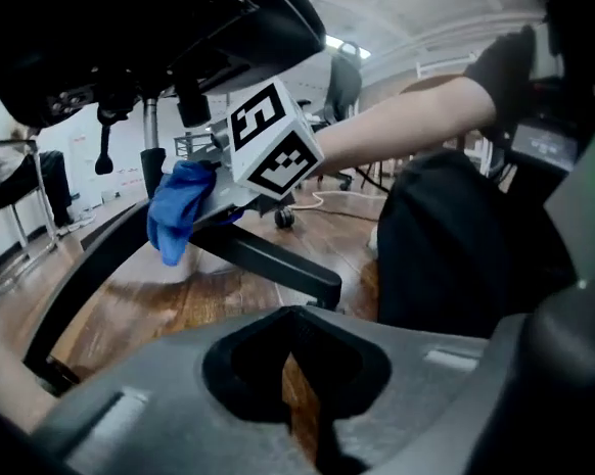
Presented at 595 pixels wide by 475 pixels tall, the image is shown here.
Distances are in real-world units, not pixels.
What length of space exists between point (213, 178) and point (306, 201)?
661mm

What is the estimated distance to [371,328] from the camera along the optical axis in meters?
0.069

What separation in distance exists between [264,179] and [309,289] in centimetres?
12.3

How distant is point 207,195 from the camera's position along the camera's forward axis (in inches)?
5.83

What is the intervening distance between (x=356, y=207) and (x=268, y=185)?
660 millimetres

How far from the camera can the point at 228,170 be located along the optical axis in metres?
0.145

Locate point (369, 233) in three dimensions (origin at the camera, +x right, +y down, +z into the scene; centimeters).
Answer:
(23.1, -1.2, 47.2)

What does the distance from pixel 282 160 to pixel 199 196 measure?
0.310 feet

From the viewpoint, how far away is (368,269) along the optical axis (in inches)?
12.56

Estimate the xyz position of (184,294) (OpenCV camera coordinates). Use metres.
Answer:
(-0.208, 0.108, 0.238)

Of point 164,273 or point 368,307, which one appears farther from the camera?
point 164,273

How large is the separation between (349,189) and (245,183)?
44.45 inches

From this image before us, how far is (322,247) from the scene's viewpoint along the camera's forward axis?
39.2cm

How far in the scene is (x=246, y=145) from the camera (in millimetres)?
103

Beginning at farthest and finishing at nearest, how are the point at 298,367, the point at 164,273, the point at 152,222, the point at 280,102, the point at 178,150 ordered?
the point at 178,150, the point at 164,273, the point at 298,367, the point at 152,222, the point at 280,102

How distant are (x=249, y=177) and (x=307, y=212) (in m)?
0.523

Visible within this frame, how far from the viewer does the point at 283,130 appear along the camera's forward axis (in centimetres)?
8.9

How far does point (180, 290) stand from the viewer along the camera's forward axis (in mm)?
244

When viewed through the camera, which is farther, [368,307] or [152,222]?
[368,307]

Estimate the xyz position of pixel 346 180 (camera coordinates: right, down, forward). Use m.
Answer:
(0.390, -0.455, 1.162)

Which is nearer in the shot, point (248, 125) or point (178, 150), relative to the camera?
point (248, 125)

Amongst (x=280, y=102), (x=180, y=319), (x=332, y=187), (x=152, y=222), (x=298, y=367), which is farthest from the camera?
(x=332, y=187)

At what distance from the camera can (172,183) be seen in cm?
12.4
